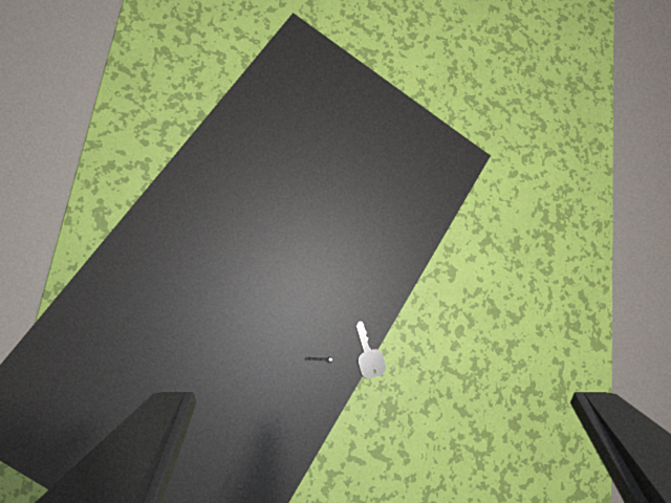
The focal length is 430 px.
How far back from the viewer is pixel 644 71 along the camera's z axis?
143.7 centimetres

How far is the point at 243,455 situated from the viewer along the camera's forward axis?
14.60 inches

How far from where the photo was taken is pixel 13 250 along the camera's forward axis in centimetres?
96.5

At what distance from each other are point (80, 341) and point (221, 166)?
0.638ft

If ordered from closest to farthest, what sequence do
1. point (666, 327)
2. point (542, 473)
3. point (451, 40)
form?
point (542, 473) < point (451, 40) < point (666, 327)

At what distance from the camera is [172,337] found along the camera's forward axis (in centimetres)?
37.6

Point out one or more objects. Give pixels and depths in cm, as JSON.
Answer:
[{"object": "key", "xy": [369, 356], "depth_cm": 40.4}, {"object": "bolt", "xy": [320, 358], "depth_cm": 39.4}]

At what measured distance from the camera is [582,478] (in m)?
0.432

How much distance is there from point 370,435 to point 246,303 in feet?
0.545

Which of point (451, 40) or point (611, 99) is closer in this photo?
point (451, 40)

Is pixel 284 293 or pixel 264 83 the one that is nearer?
pixel 284 293

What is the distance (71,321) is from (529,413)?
0.434 meters

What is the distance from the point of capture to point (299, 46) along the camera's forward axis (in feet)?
1.473

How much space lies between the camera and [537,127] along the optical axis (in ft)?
1.623

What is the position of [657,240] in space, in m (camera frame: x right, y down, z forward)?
(0.990, -0.034, 1.329)

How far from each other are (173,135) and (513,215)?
0.357 m

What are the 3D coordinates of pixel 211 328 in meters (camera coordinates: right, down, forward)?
(-0.110, 0.068, 0.383)

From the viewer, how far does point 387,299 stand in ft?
1.381
